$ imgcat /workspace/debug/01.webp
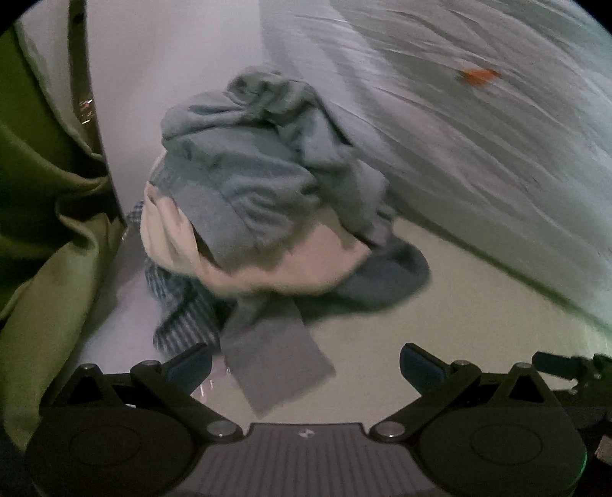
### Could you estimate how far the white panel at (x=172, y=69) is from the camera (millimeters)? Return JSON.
{"value_mm": 342}

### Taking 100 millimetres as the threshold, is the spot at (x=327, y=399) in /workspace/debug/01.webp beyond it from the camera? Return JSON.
{"value": true}

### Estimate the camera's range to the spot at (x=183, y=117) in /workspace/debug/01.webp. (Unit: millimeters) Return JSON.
{"value_mm": 219}

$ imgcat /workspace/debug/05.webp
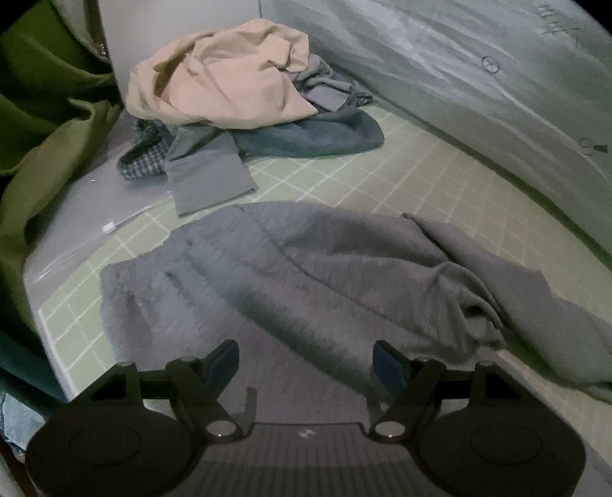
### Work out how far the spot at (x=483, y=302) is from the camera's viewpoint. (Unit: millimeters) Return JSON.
{"value_mm": 198}

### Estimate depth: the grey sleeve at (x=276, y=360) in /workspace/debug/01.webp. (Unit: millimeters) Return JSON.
{"value_mm": 286}

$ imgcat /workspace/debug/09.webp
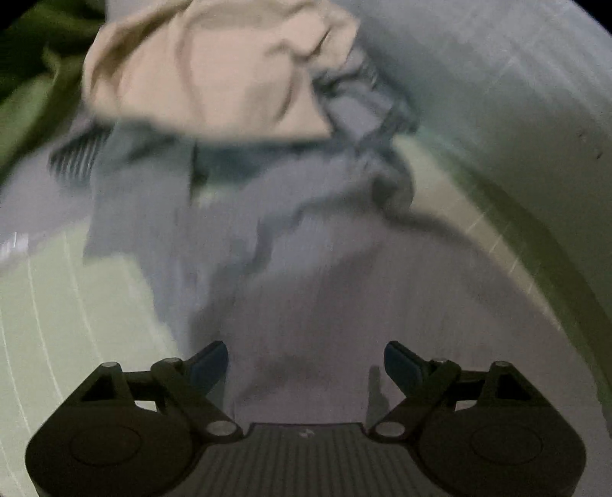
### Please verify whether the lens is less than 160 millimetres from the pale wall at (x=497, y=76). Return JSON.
{"value": false}

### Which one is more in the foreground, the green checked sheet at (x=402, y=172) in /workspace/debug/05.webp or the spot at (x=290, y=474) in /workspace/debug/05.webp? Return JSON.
{"value": "spot at (x=290, y=474) in /workspace/debug/05.webp"}

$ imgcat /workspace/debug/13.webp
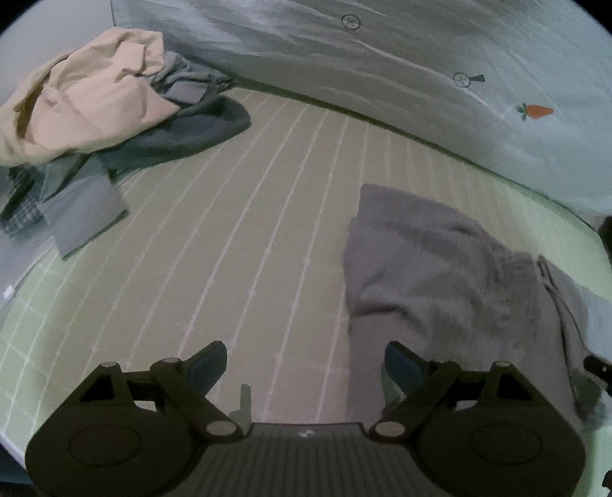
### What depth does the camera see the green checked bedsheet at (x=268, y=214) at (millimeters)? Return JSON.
{"value_mm": 288}

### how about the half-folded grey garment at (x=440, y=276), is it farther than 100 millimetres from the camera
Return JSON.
{"value": true}

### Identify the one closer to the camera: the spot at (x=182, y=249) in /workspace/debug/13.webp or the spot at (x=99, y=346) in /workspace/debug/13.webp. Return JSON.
{"value": "spot at (x=99, y=346) in /workspace/debug/13.webp"}

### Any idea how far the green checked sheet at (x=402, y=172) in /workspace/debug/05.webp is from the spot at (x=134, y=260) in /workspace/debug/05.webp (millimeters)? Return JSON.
{"value_mm": 344}

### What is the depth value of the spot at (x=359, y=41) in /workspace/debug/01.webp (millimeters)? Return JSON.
{"value_mm": 359}

